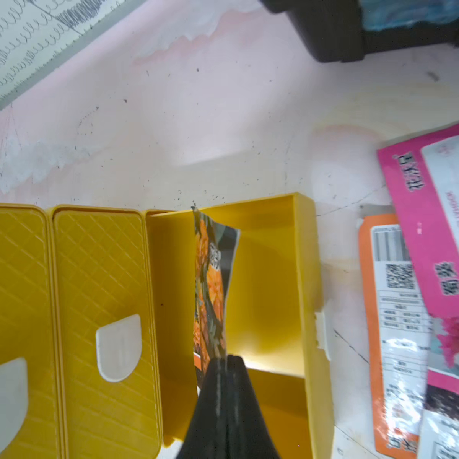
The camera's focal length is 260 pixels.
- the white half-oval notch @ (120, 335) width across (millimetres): 32
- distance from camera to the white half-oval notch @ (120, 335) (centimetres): 18
